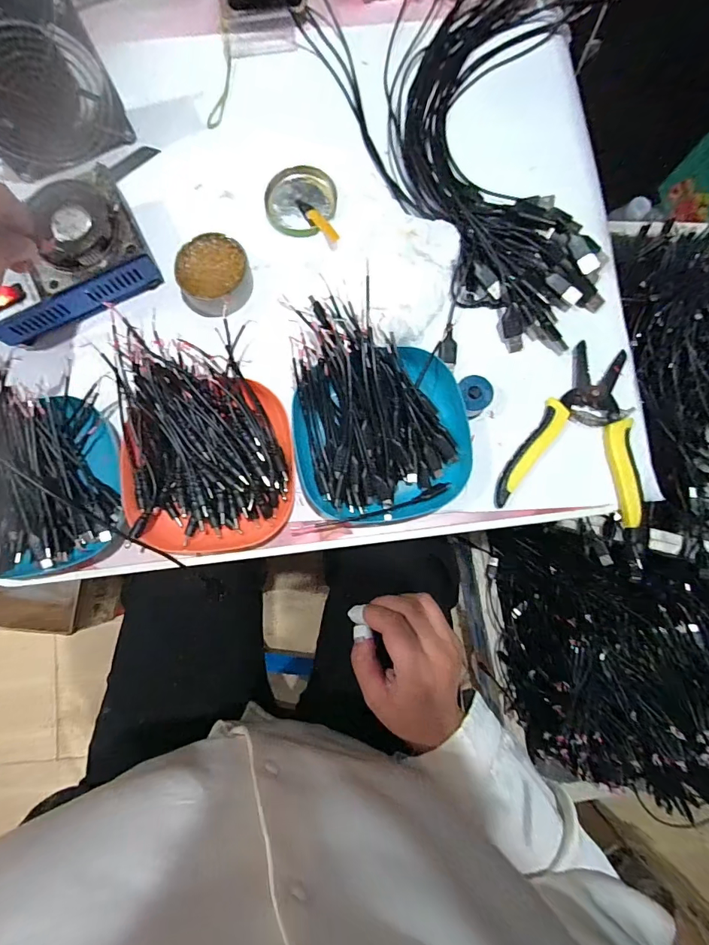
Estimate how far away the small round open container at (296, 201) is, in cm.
40.7
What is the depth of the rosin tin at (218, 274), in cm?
38.9
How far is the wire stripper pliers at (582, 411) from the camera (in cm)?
36.9
